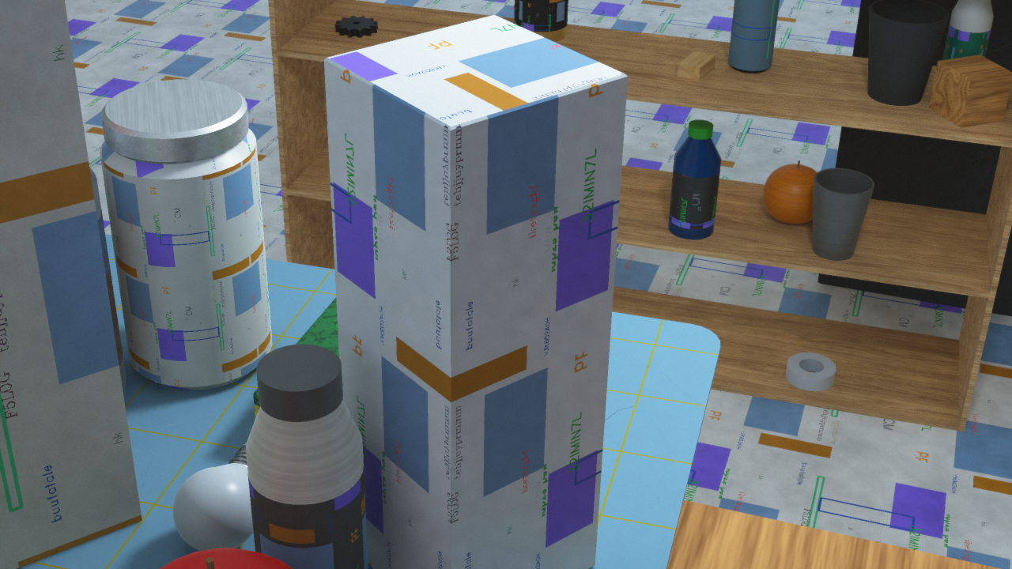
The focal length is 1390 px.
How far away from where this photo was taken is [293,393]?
0.480 metres

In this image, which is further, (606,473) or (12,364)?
(606,473)

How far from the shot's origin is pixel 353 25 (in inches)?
70.22

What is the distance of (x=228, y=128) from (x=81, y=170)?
12.0cm

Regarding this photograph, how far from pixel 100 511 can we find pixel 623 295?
145.7 cm

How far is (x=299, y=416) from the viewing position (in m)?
0.485

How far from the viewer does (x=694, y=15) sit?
3.024 metres

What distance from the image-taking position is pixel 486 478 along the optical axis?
0.501 meters

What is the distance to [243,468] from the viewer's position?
578mm

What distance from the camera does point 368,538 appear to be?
1.834ft

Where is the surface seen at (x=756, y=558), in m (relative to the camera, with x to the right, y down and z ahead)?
(0.104, 0.114, 0.579)

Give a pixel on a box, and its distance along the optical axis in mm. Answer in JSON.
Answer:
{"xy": [476, 290], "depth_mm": 457}

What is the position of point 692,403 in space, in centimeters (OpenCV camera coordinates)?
(9.0, 5.7, 66.9)

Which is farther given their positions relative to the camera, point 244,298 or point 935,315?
point 935,315

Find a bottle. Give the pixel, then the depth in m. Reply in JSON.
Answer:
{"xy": [306, 463], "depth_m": 0.491}

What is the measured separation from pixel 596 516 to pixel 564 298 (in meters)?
0.112

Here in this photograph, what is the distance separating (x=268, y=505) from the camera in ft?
1.647

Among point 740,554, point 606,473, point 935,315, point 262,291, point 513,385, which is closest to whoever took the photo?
point 513,385

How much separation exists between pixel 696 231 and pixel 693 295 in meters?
0.293
